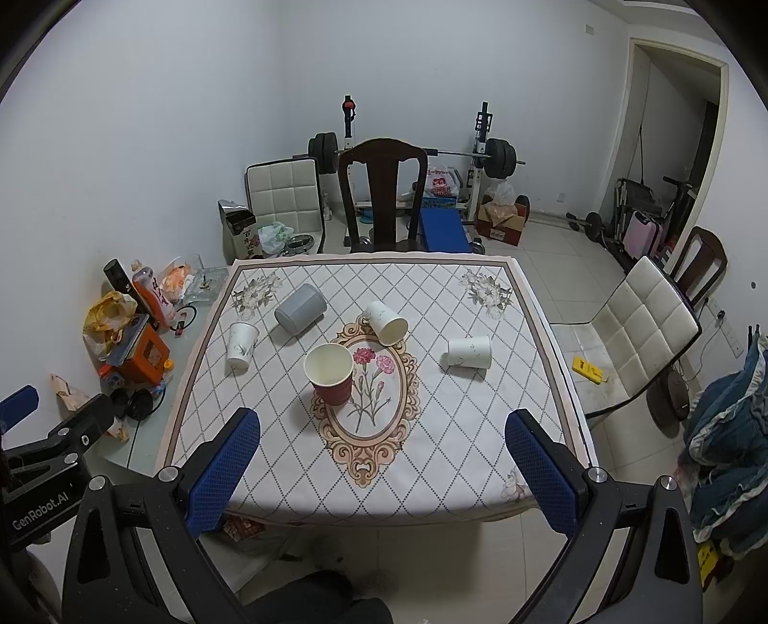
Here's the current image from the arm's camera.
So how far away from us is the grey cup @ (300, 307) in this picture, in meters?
0.637 meters
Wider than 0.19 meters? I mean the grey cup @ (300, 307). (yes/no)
no
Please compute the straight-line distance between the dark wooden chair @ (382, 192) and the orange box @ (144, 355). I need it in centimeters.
118.6 centimeters
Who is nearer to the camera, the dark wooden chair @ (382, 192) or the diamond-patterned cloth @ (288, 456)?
the diamond-patterned cloth
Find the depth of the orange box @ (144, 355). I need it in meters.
0.531 meters
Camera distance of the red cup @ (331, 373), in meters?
0.496 meters
